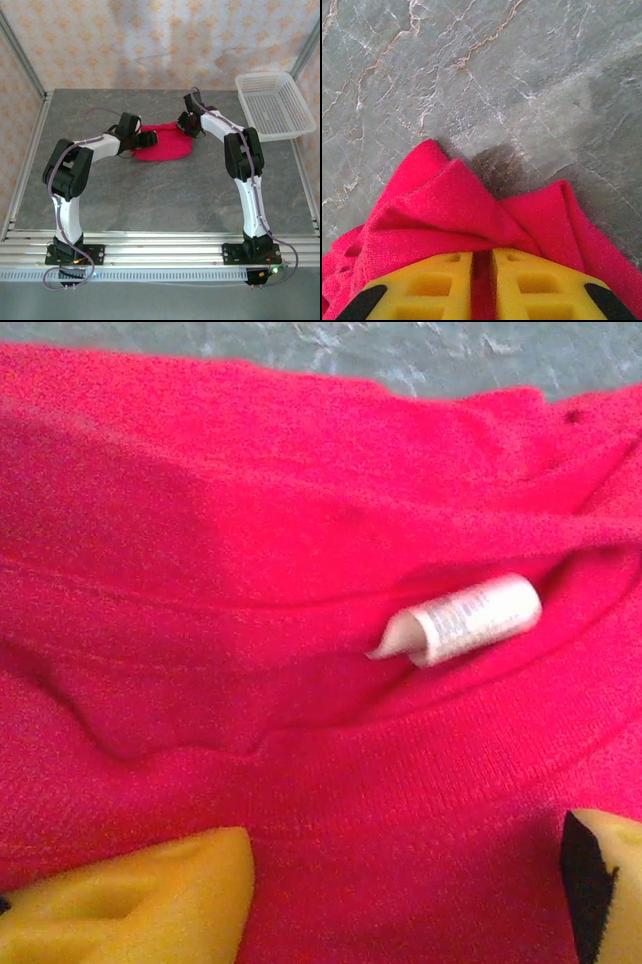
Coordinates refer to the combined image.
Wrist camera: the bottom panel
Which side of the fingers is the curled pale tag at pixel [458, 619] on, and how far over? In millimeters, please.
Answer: 11 to the right
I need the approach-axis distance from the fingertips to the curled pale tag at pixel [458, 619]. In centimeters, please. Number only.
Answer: 3.0
